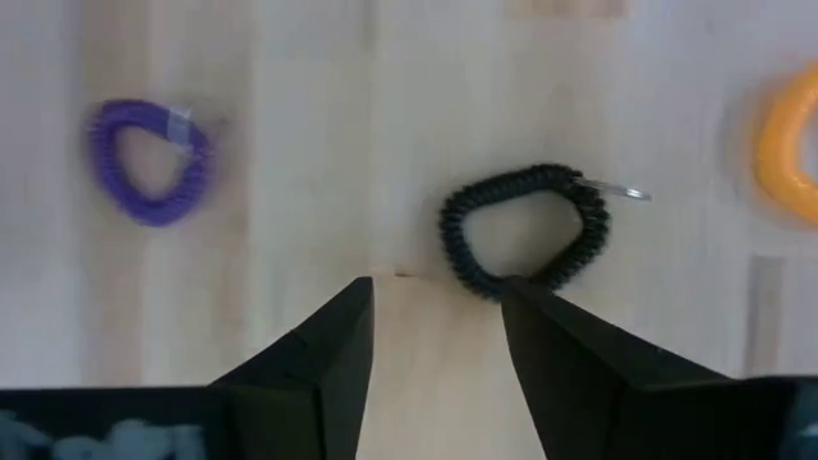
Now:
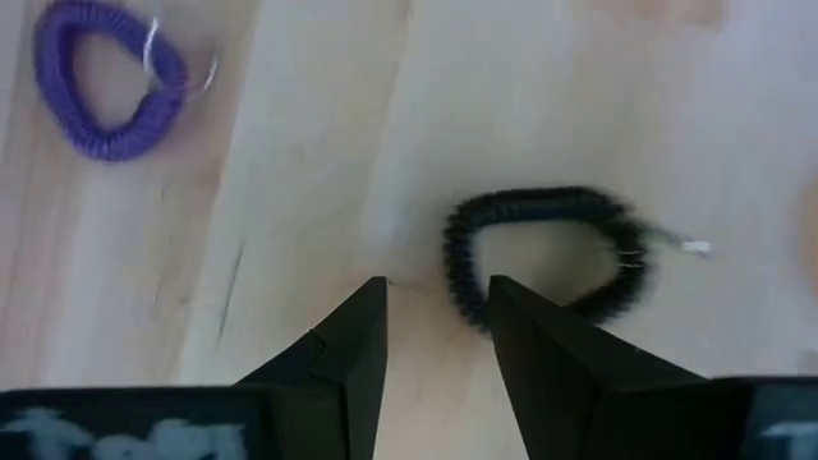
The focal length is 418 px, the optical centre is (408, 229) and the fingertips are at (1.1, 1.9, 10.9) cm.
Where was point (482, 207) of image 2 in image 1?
[464, 199]
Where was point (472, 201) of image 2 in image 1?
[456, 194]
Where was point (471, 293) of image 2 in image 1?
[469, 268]
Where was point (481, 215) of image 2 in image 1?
[465, 204]
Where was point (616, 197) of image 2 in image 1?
[572, 166]
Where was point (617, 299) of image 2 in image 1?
[589, 247]
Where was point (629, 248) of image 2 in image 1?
[588, 204]
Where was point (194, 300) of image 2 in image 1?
[246, 321]
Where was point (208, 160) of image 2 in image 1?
[238, 207]
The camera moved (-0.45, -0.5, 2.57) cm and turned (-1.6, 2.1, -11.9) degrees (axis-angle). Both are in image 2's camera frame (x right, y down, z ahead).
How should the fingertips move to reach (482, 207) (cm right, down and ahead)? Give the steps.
Match in image 1: (464, 199)
Lens distortion: small
With the camera's turn undone = (464, 199) rotated by (1.6, -2.1, 11.9) degrees = (455, 198)
Shift in x = 455 - 482 = -27 px
Pixels from centre = 455 - 408 = 47 px
Depth = (focal length * move right - pixels from centre * move ahead) / shift = (418 * (-0.45) - 47 * 2.57) / (-27) = (-188.1 - 120.79) / (-27) = -308.89 / (-27) = 11.4 cm
Right of the camera = (x - centre x) * depth / focal length = (482 - 408) * 11.4 / 418 = 2.0 cm
Down from the camera = (y - centre y) * depth / focal length = (207 - 229) * 11.4 / 418 = -0.6 cm
Offset = (right, down, depth) - fingertips = (2.0, -0.6, 11.4) - (1.1, 1.9, 10.9) = (0.9, -2.5, 0.5) cm
Would the fingertips close on that exact spot? no
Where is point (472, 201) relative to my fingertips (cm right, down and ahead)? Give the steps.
Match in image 1: (456, 194)
Lens distortion: small
With the camera's turn undone = (456, 194) rotated by (1.6, -2.1, 11.9) degrees = (448, 192)
Shift in x = 448 - 472 = -24 px
Pixels from centre = 448 - 408 = 40 px
Depth = (focal length * move right - pixels from centre * move ahead) / shift = (418 * (-0.45) - 40 * 2.57) / (-24) = (-188.1 - 102.8) / (-24) = -290.9 / (-24) = 12.1 cm
Right of the camera = (x - centre x) * depth / focal length = (472 - 408) * 12.1 / 418 = 1.9 cm
Down from the camera = (y - centre y) * depth / focal length = (201 - 229) * 12.1 / 418 = -0.8 cm
Offset = (right, down, depth) - fingertips = (1.9, -0.8, 12.1) - (1.1, 1.9, 10.9) = (0.8, -2.7, 1.2) cm
Would the fingertips close on that exact spot? no
